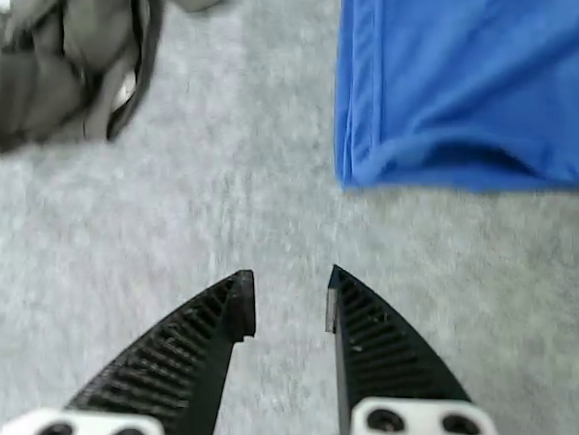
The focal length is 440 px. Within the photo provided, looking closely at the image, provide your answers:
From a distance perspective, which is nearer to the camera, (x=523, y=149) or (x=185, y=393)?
(x=185, y=393)

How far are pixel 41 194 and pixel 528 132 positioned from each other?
0.968 feet

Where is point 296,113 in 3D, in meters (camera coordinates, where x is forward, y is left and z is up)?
(0.262, -0.004, 0.062)

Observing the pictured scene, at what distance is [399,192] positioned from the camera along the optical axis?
0.265 m

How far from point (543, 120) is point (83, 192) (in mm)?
276

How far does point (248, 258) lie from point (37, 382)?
0.559 ft

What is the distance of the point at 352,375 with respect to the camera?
3.51 inches

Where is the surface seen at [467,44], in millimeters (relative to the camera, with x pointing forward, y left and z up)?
(250, -99, 96)

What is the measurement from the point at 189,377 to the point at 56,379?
0.851 ft

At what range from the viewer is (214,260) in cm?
27.6

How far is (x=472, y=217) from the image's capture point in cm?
26.5

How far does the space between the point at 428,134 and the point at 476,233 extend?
7.5 cm

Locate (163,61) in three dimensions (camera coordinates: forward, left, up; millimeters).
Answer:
(264, 76, 94)

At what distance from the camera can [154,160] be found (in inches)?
10.67

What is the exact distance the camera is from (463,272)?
0.268m

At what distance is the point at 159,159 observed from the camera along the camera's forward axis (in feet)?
0.888

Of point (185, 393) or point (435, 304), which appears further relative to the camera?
point (435, 304)

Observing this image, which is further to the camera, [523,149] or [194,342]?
[523,149]

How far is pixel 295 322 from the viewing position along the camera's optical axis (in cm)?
27.7

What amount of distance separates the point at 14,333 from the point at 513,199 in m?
0.328

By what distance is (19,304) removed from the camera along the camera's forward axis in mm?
289
